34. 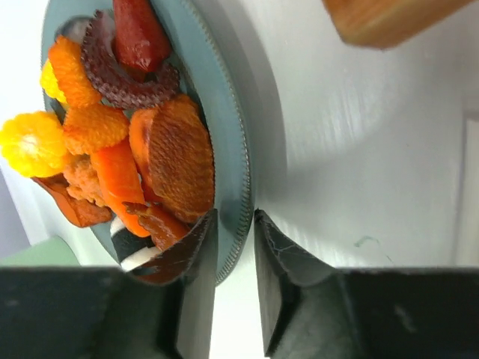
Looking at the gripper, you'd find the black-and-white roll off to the left in this shot.
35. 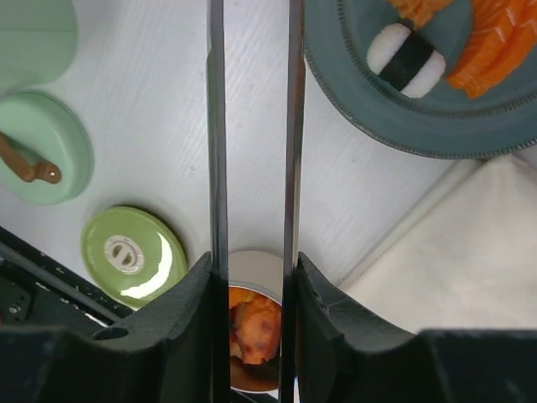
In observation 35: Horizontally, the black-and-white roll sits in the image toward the right.
